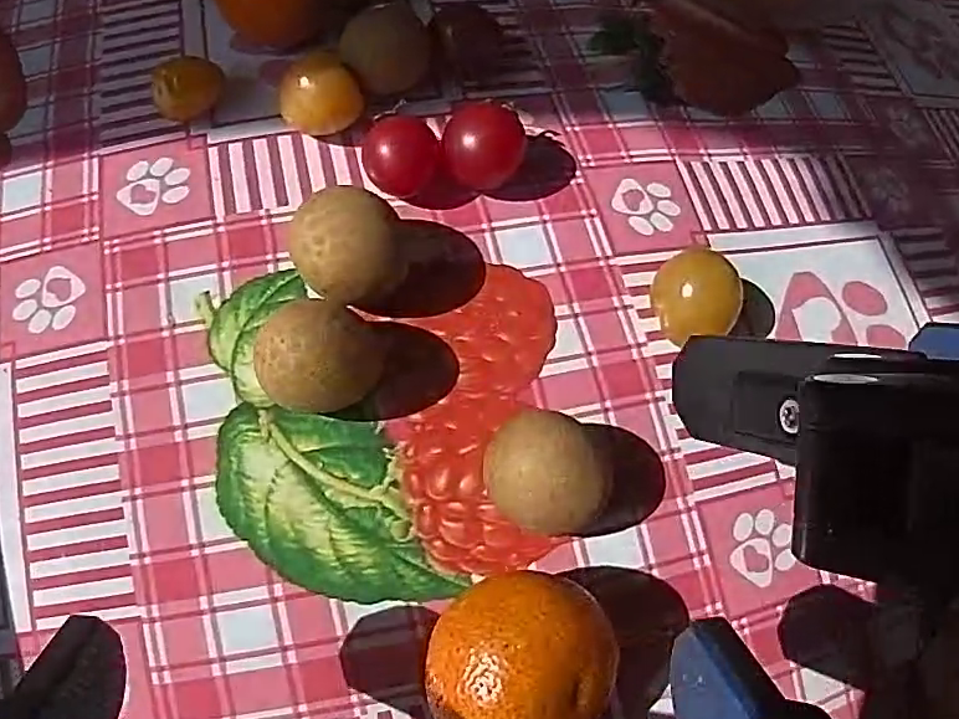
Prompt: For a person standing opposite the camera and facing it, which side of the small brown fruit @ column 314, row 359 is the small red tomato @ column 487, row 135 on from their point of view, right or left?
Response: left

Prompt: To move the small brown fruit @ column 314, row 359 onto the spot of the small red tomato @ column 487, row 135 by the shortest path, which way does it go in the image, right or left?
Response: right

